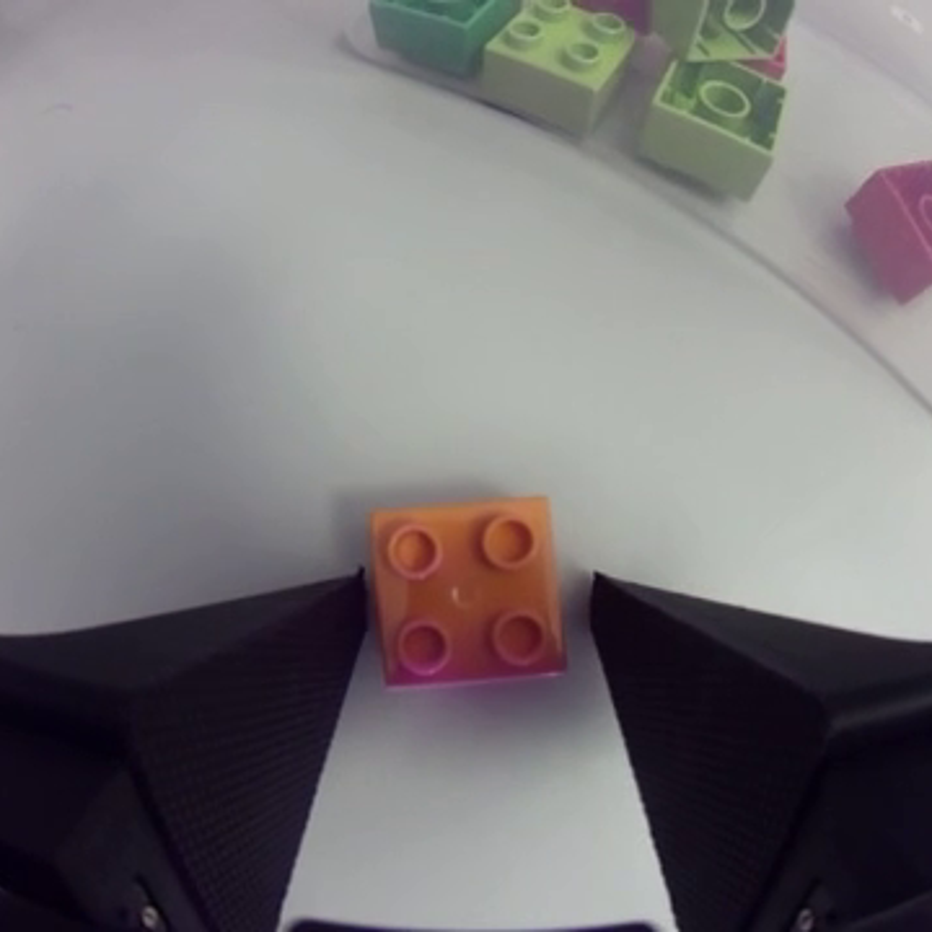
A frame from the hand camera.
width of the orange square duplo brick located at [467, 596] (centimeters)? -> 3.2 cm
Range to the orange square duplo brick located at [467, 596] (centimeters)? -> 9.6 cm
